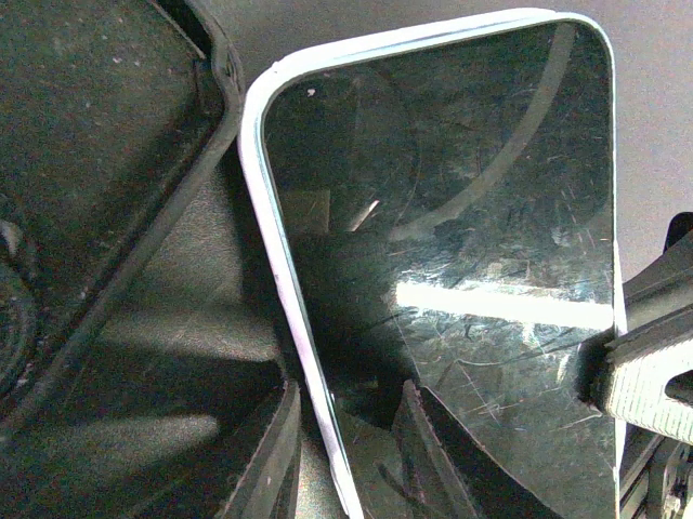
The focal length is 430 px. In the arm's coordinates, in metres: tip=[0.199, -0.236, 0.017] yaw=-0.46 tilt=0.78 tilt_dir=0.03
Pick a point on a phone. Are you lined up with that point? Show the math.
Phone: pixel (429, 162)
Spot straight below the gripper: (350, 410)
Offset right in the picture ≈ 0.009 m
Offset up in the picture ≈ 0.055 m
Picture right, in the arm's axes = (cos(yaw), sin(yaw)) = (cos(-0.46), sin(-0.46)) = (0.896, -0.444)
Picture up, in the arm's axes = (-sin(yaw), cos(yaw)) = (0.444, 0.896)
Move = offset right * picture right + offset up * picture up = 0.009 * (0.896, -0.444) + 0.055 * (0.444, 0.896) = (0.032, 0.045) m
Target = tip + move = (0.199, -0.236) + (0.032, 0.045) = (0.231, -0.191) m
Length of the move = sqrt(0.032^2 + 0.045^2) = 0.055 m
Lined up (within 0.02 m)? 0.055 >= 0.02, so no
